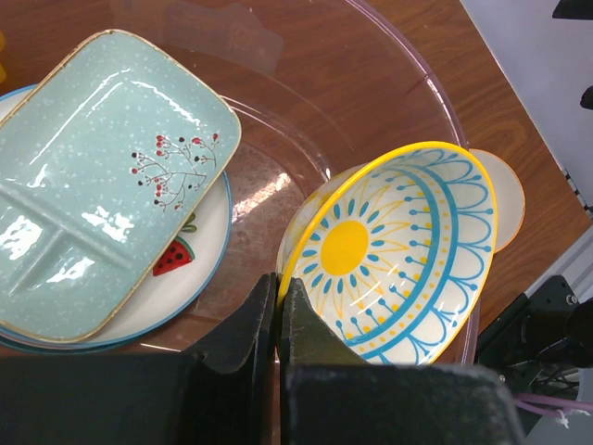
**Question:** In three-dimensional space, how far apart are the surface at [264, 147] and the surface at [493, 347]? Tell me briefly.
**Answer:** Going straight from the surface at [264, 147] to the surface at [493, 347] covers 0.358 m.

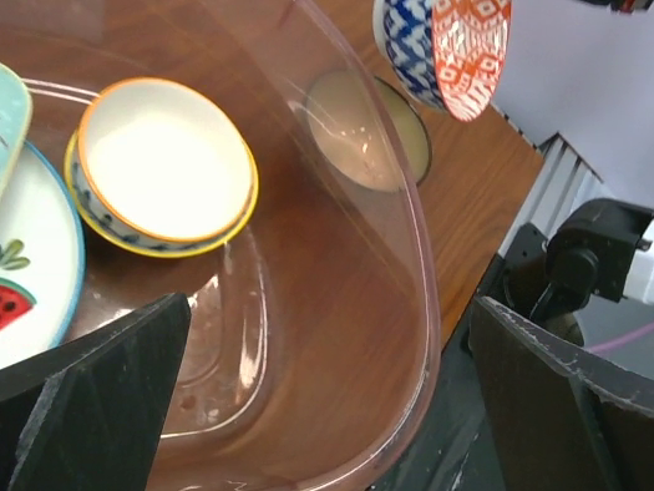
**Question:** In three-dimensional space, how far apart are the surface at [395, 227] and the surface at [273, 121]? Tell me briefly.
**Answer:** Going straight from the surface at [395, 227] to the surface at [273, 121] covers 0.165 m.

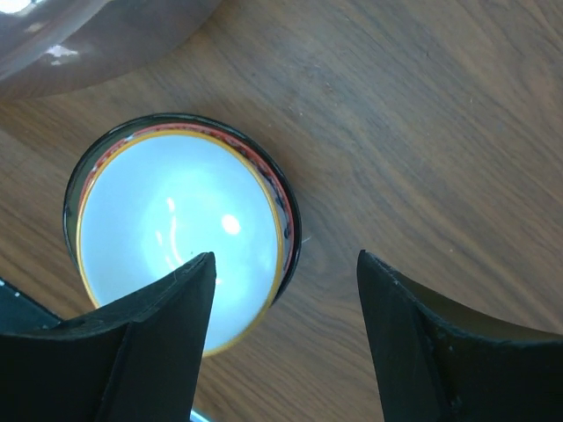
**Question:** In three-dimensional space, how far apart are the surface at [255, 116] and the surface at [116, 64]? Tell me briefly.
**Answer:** Going straight from the surface at [255, 116] to the surface at [116, 64] covers 0.096 m.

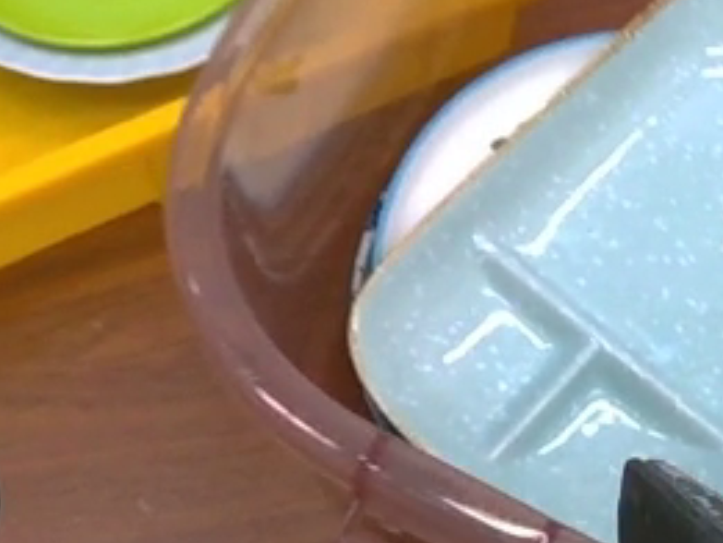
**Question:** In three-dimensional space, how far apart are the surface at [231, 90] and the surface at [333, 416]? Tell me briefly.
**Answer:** Going straight from the surface at [231, 90] to the surface at [333, 416] covers 0.099 m.

